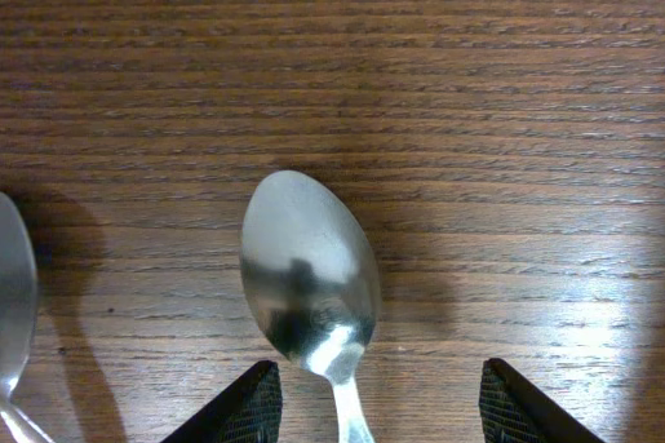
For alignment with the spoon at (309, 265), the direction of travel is left.
